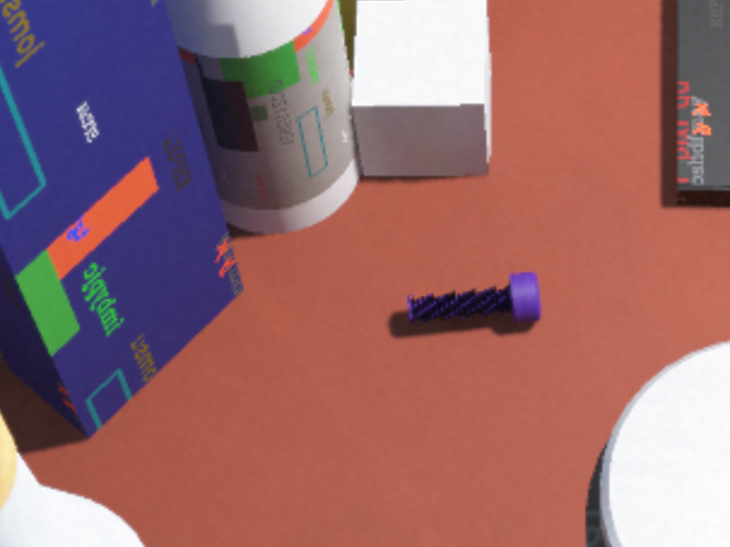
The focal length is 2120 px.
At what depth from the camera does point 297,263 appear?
2.238 feet

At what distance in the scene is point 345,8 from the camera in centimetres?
68.8

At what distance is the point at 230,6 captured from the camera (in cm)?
58.6

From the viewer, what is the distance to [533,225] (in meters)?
0.681

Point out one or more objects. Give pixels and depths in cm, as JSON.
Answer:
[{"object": "box", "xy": [10, 80], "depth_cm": 51.5}]
